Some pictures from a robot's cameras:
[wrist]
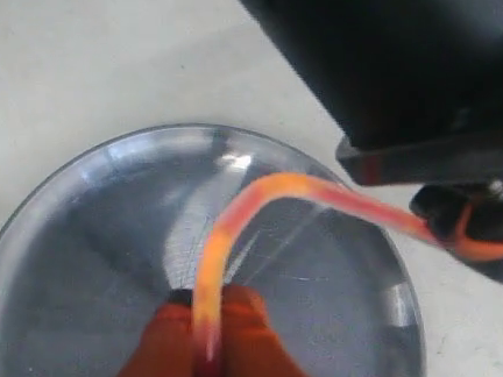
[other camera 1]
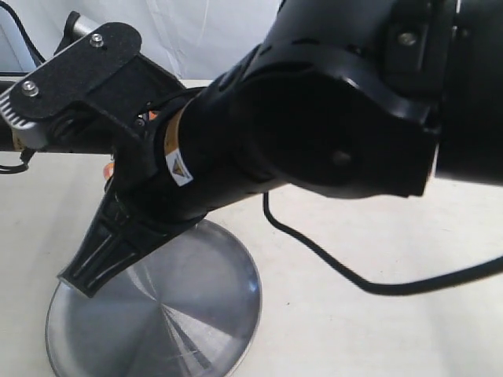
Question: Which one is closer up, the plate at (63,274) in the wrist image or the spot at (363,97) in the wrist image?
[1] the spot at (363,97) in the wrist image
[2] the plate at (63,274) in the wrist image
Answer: 1

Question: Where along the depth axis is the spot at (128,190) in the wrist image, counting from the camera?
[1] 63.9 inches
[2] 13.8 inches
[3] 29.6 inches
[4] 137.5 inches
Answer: 2

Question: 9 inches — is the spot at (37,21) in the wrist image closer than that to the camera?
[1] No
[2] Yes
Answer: 1

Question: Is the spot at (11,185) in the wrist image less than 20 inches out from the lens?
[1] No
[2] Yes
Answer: 2

